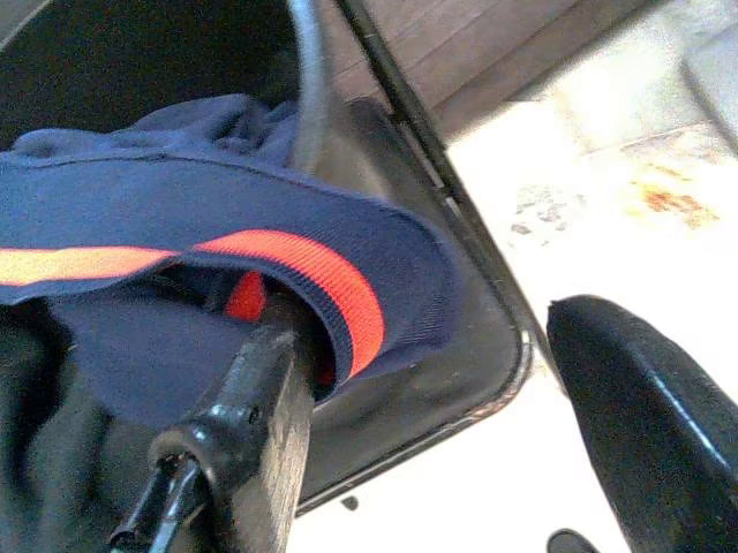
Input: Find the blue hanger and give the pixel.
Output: I can't tell, because I don't see any blue hanger.
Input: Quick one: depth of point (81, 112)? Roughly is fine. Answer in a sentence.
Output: Point (81, 112) is at a depth of 13 inches.
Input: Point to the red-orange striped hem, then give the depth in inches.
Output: (290, 270), 3 inches
